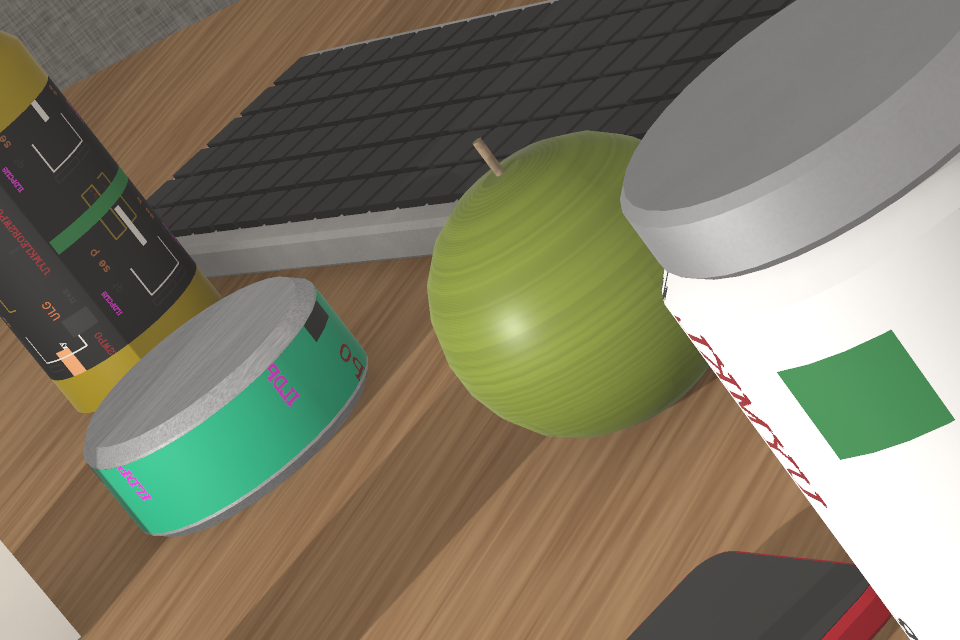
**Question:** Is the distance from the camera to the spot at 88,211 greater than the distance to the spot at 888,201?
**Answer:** Yes.

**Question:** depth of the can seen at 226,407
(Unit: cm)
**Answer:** The depth is 93.7 cm.

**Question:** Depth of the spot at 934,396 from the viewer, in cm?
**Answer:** 53.9 cm from the camera.

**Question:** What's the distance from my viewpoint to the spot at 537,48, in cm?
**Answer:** Close to 109.1 cm.

